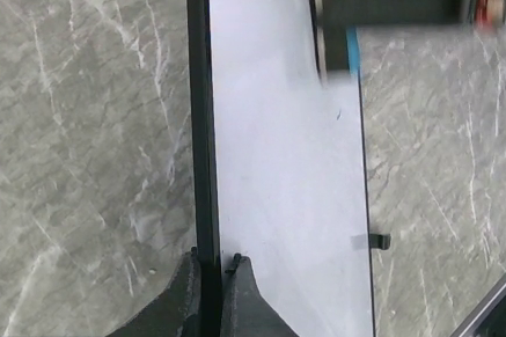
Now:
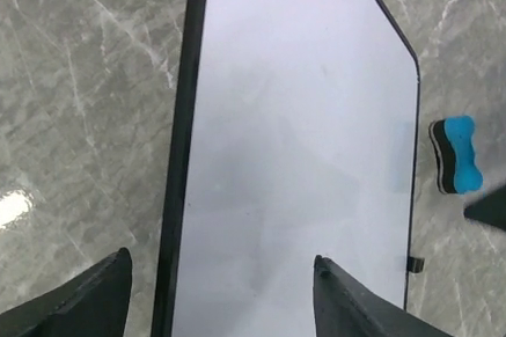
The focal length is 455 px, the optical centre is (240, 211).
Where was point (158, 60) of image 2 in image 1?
[128, 39]
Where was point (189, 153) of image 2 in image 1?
moved
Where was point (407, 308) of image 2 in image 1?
[374, 293]
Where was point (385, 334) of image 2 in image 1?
on the gripper
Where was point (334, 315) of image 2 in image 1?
on the gripper
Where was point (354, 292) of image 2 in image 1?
on the gripper
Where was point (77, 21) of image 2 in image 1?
out of view
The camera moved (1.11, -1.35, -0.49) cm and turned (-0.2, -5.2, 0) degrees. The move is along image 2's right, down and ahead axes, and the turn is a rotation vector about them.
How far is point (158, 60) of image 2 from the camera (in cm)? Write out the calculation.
Match in image 1: (128, 39)
Lens distortion: small
Without the rotation = (128, 39) rotated by (0.2, 5.2, 0) degrees = (171, 40)
Shift in y = 40 - 60 = -20 px
Pixels from centre = 40 - 211 = -171 px
Depth = (focal length * move down - pixels from centre * move ahead) / shift = (455 * (-1.35) - (-171) * (-0.49)) / (-20) = (-614.25 - 83.79) / (-20) = -698.04 / (-20) = 34.9 cm
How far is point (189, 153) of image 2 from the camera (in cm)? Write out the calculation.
Match in image 1: it moved, so can't triangulate
Depth: about 15.3 cm
